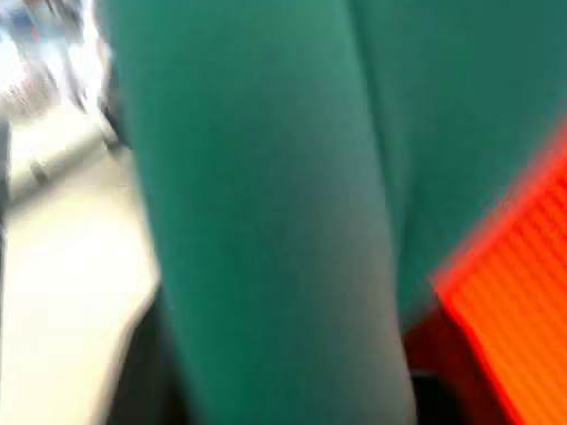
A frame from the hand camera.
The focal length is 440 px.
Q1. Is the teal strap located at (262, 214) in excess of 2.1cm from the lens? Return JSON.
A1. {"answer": true}

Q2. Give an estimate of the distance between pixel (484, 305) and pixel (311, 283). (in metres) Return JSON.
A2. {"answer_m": 0.076}

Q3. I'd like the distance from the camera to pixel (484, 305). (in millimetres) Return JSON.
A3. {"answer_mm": 113}

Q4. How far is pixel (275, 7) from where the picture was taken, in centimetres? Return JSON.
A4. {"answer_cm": 4.9}

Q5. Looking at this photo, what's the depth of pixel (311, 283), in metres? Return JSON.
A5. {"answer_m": 0.055}

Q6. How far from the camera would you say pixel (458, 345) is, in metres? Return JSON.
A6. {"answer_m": 0.067}

